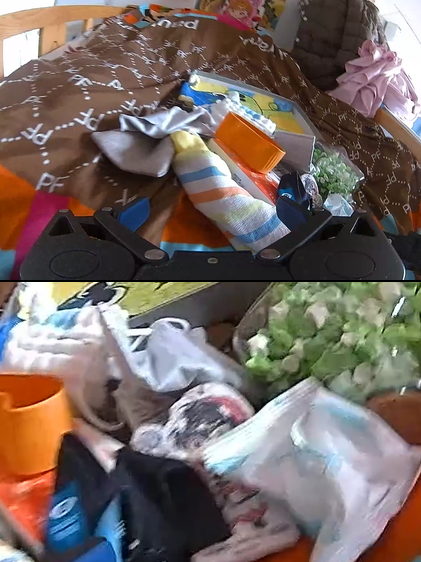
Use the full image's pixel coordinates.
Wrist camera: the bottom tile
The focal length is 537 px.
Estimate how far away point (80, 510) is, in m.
0.231
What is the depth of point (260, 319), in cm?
31.7
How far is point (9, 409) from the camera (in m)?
0.264
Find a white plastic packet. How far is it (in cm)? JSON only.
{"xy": [331, 468], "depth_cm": 22.0}
